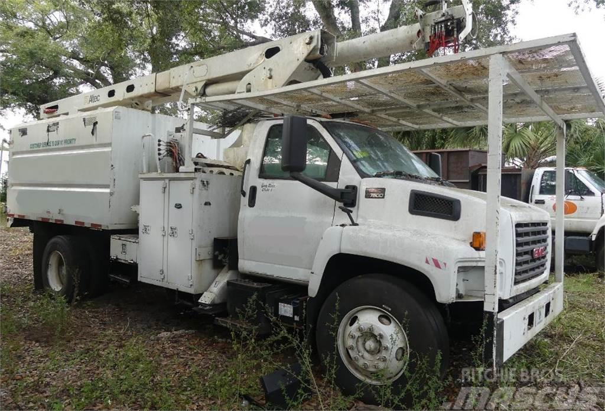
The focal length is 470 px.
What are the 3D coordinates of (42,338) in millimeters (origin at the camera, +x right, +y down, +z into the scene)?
(-2809, 1438, 5051)

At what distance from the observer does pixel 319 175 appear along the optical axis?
14.0 ft

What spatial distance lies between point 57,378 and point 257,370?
5.69 feet

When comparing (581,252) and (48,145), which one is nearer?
(48,145)

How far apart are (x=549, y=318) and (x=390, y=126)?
272cm

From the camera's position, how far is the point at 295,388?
11.9 feet

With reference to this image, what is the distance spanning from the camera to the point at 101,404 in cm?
357

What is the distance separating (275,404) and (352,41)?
3.64m

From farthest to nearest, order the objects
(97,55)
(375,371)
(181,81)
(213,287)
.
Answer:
(97,55), (181,81), (213,287), (375,371)

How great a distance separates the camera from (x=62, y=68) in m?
17.8

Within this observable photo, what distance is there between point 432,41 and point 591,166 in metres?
8.44

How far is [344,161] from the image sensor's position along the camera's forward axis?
4152 mm

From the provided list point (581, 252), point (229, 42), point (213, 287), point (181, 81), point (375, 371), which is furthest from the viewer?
point (229, 42)

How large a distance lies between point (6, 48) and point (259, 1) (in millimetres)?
10701

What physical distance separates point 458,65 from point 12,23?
64.3ft

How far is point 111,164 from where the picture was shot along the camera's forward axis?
585cm

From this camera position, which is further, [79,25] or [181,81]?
[79,25]

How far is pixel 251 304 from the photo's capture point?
4.39 m

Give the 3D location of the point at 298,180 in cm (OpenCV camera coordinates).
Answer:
(-3, -21, 392)

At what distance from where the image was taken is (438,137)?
450 inches

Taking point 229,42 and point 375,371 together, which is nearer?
point 375,371

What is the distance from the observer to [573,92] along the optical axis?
4051 millimetres

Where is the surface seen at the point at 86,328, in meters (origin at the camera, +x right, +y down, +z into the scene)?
(-2.53, 1.44, 5.46)
